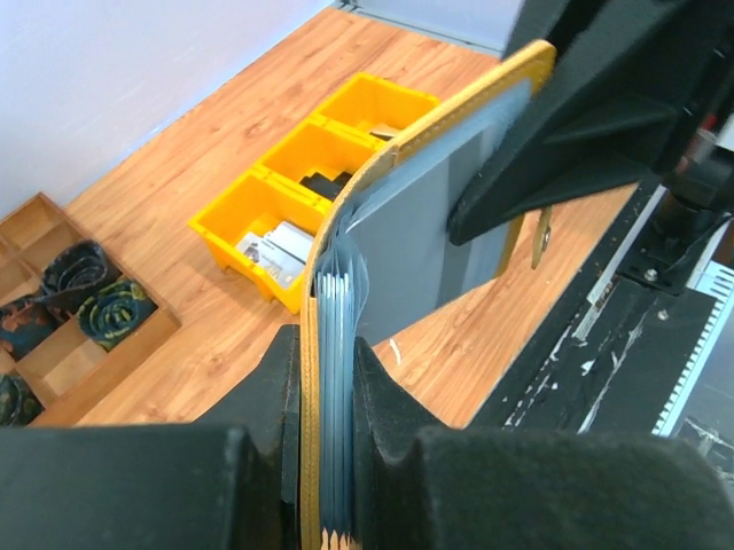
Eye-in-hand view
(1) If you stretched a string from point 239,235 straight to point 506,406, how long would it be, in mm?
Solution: roughly 411 millimeters
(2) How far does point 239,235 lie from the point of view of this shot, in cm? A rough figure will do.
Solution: roughly 69 centimeters
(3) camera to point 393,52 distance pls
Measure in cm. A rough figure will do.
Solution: roughly 91 centimeters
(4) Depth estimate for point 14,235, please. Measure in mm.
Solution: roughly 718 millimeters
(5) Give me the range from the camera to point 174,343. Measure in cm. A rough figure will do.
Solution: roughly 61 centimeters
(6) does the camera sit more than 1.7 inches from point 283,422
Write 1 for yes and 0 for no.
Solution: 1
